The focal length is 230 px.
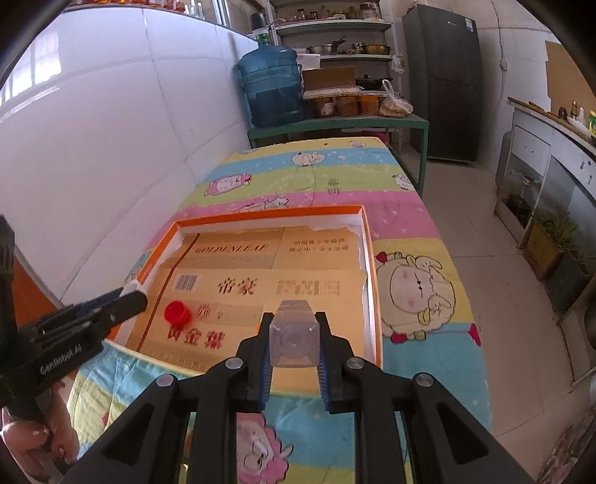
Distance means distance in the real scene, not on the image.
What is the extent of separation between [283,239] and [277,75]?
0.888m

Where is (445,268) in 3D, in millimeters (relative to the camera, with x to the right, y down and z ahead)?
(181, 10, 233)

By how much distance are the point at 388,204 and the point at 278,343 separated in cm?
31.8

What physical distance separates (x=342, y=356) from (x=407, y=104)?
1.125m

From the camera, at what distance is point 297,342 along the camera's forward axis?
0.093 meters

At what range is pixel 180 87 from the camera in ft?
1.425

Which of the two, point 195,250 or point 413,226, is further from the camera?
point 195,250

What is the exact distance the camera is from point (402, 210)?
325 mm

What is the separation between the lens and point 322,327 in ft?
0.336

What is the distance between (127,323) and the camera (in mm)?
236

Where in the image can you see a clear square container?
(294, 341)

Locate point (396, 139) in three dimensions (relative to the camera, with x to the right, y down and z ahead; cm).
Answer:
(94.7, -112.4, 177.2)

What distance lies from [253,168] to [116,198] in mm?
346

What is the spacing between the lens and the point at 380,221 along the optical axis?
0.313m

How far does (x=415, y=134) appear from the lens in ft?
5.779

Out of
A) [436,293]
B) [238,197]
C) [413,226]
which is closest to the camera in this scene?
[436,293]

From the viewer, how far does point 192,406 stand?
6.2cm
